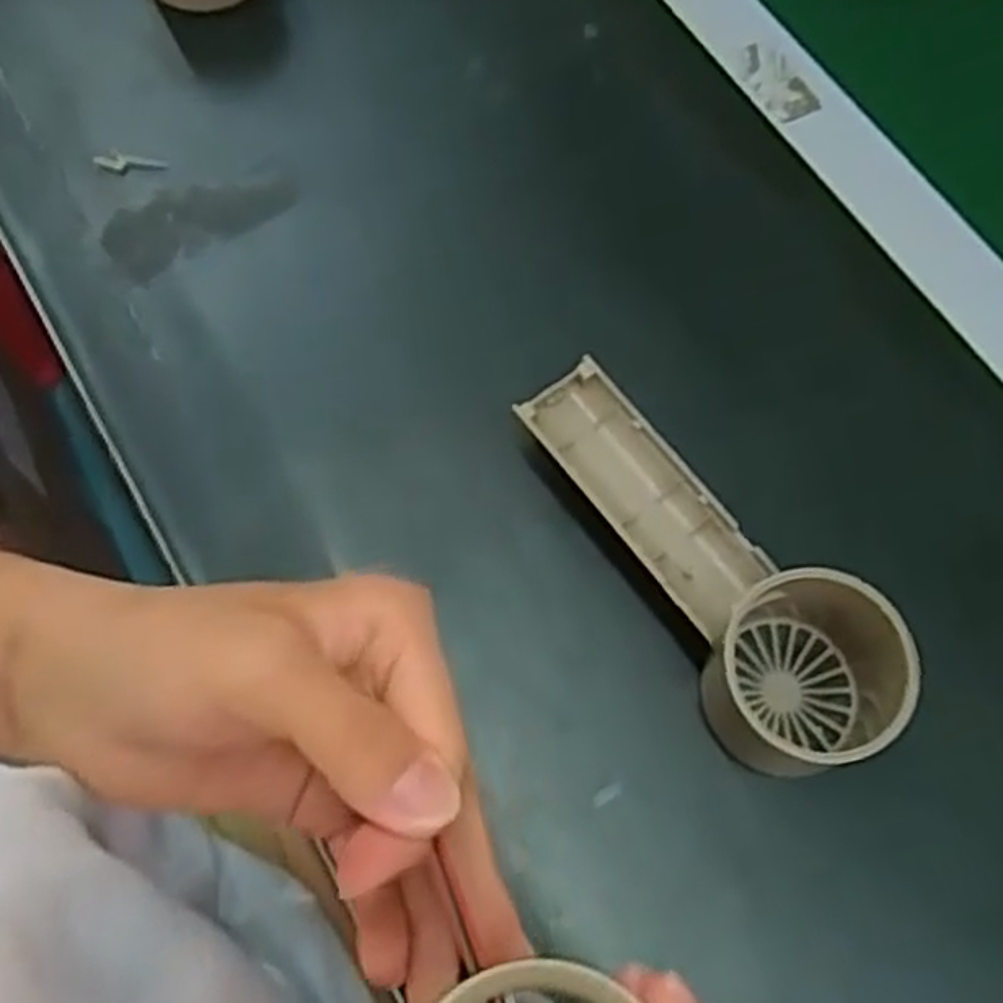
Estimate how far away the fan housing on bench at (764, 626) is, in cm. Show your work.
Opposite edges: (583, 356), (839, 768)
Real span ≈ 16.3 cm
Span in the image = sqrt((839 - 583)^2 + (768 - 356)^2) = 485 px
Focal length ≈ 1060 px
Depth = focal length * real span / span in the image = 1060 * 16.3 / 485 = 35.6 cm
